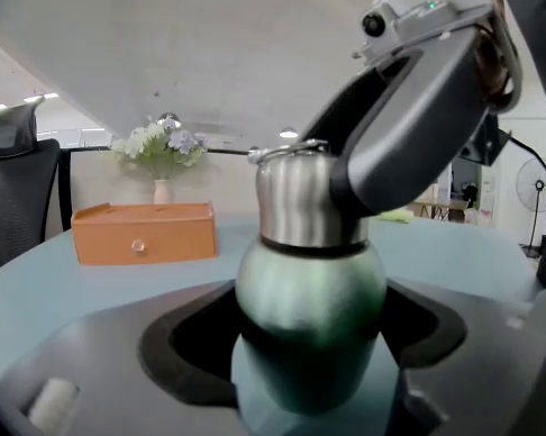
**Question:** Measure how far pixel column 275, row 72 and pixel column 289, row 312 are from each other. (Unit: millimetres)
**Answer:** 4049mm

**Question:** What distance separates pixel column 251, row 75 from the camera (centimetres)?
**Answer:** 289.4cm

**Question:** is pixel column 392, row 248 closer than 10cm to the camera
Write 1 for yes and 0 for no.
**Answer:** 0

